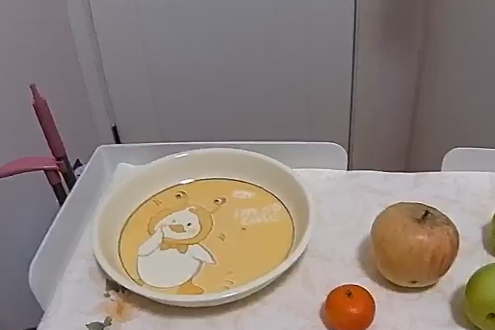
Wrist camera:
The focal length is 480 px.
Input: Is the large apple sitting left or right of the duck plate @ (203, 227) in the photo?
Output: Right.
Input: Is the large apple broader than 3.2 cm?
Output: Yes.
